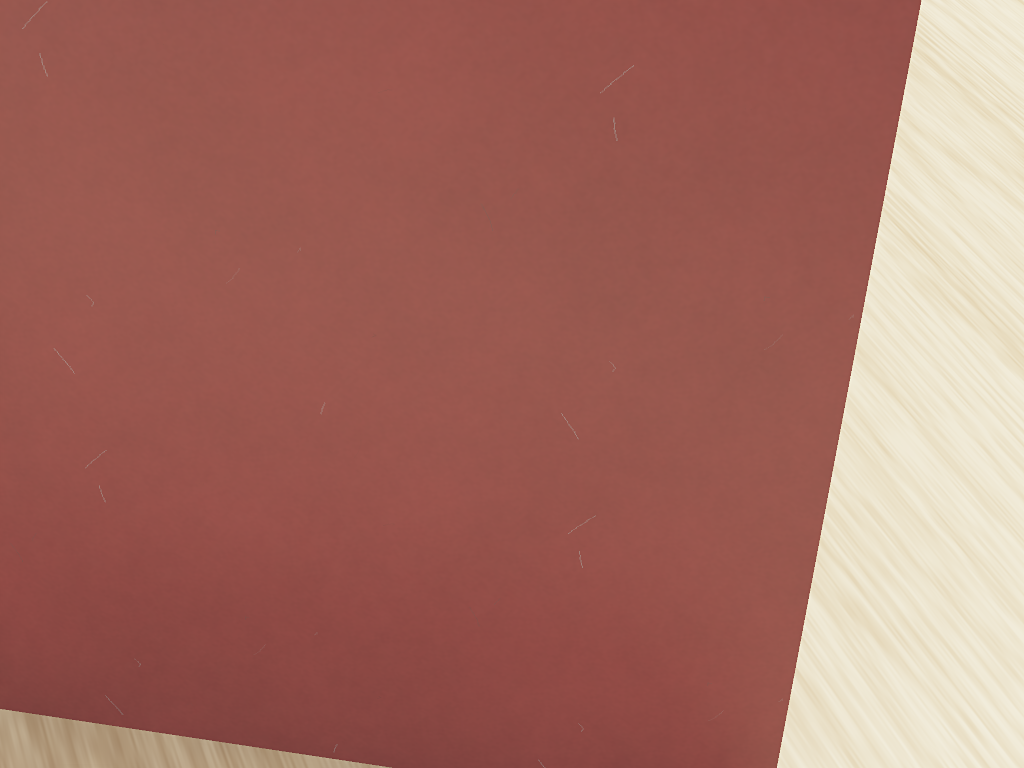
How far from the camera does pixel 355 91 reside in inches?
8.63

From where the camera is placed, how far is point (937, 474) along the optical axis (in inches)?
13.93

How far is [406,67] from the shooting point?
21.6cm

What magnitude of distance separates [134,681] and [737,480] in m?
0.10

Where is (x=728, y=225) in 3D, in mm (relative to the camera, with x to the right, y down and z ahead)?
(26, -19, 222)

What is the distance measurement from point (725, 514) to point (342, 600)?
0.195 feet

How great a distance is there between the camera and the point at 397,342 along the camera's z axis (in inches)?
9.50

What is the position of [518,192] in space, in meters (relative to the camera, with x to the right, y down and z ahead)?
(0.001, -0.023, 0.224)

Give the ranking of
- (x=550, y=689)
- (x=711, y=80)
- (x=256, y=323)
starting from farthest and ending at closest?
(x=550, y=689), (x=256, y=323), (x=711, y=80)

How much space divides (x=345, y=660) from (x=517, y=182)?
9.1cm

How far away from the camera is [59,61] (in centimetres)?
22.3

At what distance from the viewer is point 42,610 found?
0.28m

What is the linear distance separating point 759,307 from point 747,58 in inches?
1.34

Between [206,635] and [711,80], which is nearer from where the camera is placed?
[711,80]

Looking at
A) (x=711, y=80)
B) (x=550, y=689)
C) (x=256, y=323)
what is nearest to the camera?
(x=711, y=80)

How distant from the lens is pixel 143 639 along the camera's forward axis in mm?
285

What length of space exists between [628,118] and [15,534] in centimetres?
11.7

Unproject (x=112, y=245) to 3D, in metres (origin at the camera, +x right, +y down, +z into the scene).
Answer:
(-0.051, -0.018, 0.239)

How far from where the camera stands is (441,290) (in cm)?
23.5

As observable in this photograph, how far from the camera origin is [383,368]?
24.4 cm

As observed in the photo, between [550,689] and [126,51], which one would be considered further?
[550,689]

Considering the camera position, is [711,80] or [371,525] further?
[371,525]
